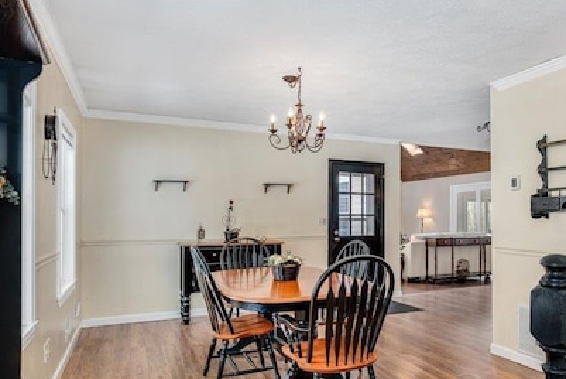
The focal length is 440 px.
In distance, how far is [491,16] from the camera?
99.5 inches

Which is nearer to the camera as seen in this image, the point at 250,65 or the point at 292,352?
the point at 292,352

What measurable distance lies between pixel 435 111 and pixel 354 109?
34.5 inches

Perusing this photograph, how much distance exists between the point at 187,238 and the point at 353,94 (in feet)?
8.78

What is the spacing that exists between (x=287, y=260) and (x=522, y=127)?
219 centimetres

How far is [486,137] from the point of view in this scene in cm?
614

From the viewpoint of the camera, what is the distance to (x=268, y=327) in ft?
10.3

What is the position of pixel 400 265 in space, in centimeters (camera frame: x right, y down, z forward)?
(180, 116, 656)

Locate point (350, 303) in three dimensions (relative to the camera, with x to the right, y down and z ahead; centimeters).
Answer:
(36, 60, 227)

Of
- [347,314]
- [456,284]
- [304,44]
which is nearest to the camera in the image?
[347,314]

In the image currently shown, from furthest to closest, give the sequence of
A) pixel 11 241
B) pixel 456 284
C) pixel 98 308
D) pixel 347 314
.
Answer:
pixel 456 284 > pixel 98 308 > pixel 347 314 > pixel 11 241

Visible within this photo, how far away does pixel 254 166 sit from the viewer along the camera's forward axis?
5.84 meters

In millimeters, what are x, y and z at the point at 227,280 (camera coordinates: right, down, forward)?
(-404, 693, 3379)

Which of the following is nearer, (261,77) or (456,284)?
(261,77)

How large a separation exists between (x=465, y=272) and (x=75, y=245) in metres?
6.63

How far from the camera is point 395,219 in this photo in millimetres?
6439

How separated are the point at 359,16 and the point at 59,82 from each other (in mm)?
2360

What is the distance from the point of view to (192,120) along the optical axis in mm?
5540

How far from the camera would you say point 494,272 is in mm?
3667

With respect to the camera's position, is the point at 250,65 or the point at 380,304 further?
the point at 250,65

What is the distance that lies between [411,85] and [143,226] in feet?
11.1

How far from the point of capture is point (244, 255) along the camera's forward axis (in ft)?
15.4

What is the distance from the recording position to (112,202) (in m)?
5.24
